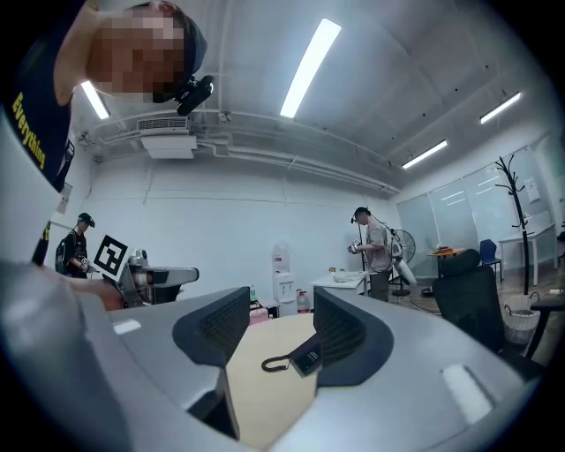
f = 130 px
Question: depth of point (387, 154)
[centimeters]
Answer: 281.7 centimeters

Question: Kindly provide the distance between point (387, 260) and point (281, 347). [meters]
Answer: 1.556 meters

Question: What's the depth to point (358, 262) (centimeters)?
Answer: 279.8 centimeters

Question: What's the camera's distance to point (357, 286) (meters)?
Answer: 1.287 meters

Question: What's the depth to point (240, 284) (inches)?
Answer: 77.0 inches

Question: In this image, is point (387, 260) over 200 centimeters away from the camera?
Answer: no

